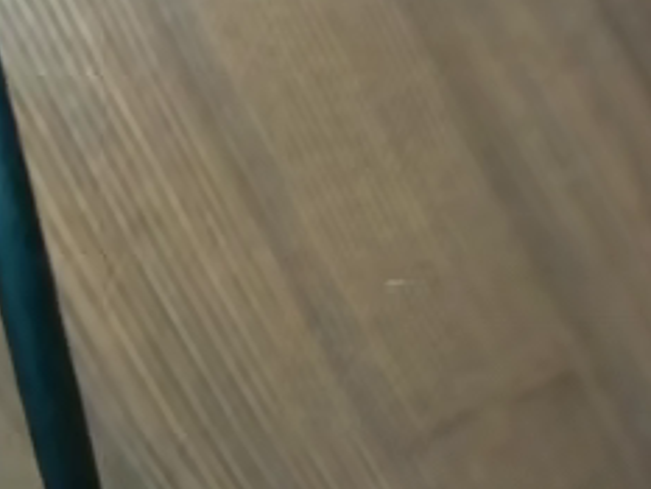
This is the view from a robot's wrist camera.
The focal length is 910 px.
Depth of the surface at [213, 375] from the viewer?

20cm

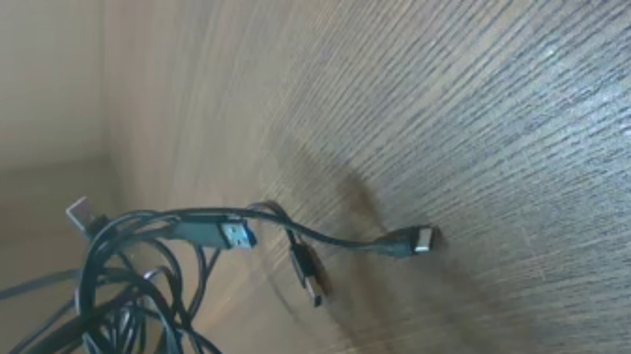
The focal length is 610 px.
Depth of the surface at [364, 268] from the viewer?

26cm

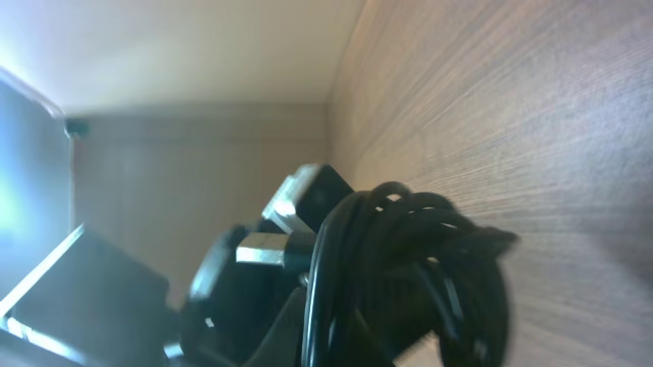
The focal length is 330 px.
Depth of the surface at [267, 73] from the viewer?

82cm

